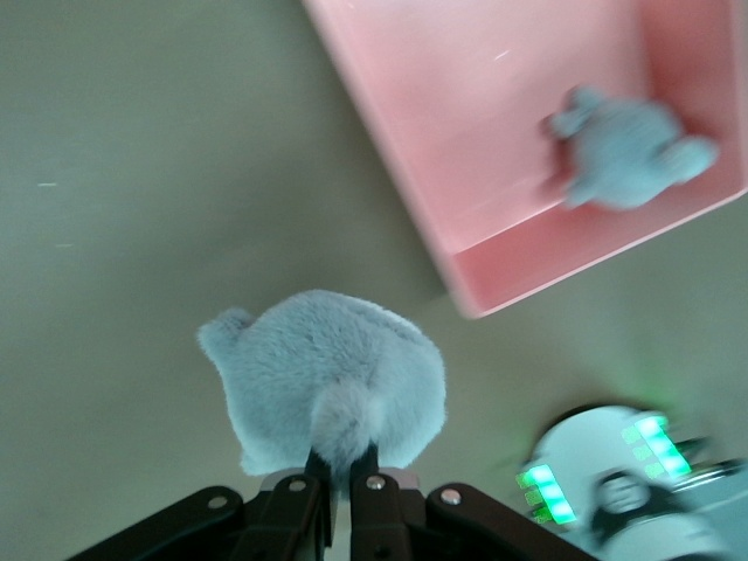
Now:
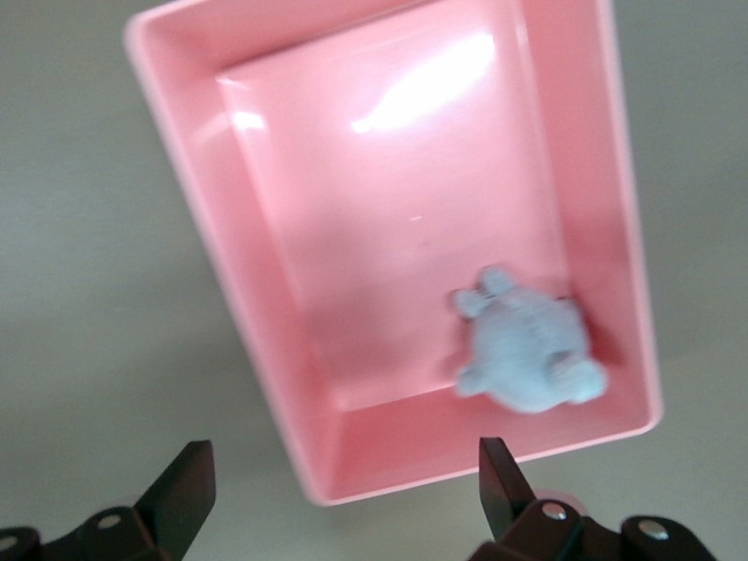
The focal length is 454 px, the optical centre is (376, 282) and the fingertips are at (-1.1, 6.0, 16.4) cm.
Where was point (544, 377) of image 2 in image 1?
[652, 167]
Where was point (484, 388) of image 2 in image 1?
[593, 194]
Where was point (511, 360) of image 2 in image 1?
[618, 161]
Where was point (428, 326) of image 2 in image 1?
[526, 156]
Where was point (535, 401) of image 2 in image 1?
[644, 191]
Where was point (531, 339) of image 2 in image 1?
[632, 139]
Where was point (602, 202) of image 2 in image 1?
out of view
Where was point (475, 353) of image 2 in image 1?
[580, 166]
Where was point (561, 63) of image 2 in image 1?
out of view
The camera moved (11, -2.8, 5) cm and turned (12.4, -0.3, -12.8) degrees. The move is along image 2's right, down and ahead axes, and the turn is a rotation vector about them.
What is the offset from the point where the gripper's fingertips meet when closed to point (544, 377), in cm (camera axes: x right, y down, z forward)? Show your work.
Same point in image 1: (652, 167)
Lens distortion: small
Without the rotation = (652, 167) rotated by (-12.4, 0.3, 12.8) degrees = (658, 329)
Parallax in x = 658 - 544 = 114 px
Pixels from centre = 658 - 376 = 282 px
Depth = (focal length * move right - pixels from centre * move ahead) / parallax = (454 * 11 - 282 * 5) / 114 = (4994 - 1410) / 114 = 3584 / 114 = 31.4 cm
Right of the camera ~ 11.7 cm
Down from the camera ~ 6.7 cm
Offset = (right, down, depth) - fingertips = (11.7, 6.7, 31.4) - (-1.1, 6.0, 16.4) = (12.8, 0.7, 15.0) cm
Between the fingers? no
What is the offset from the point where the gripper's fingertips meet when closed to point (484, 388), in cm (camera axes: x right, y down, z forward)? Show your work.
Same point in image 1: (593, 194)
Lens distortion: small
Without the rotation = (593, 194) rotated by (-12.4, 0.3, 12.8) degrees = (598, 343)
Parallax in x = 598 - 484 = 114 px
Pixels from centre = 598 - 376 = 222 px
Depth = (focal length * move right - pixels from centre * move ahead) / parallax = (454 * 11 - 222 * 5) / 114 = (4994 - 1110) / 114 = 3884 / 114 = 34.1 cm
Right of the camera = (x - centre x) * depth / focal length = (484 - 376) * 34.1 / 454 = 8.1 cm
Down from the camera = (y - centre y) * depth / focal length = (388 - 282) * 34.1 / 454 = 8.0 cm
Offset = (right, down, depth) - fingertips = (8.1, 8.0, 34.1) - (-1.1, 6.0, 16.4) = (9.2, 2.0, 17.7) cm
Between the fingers? no
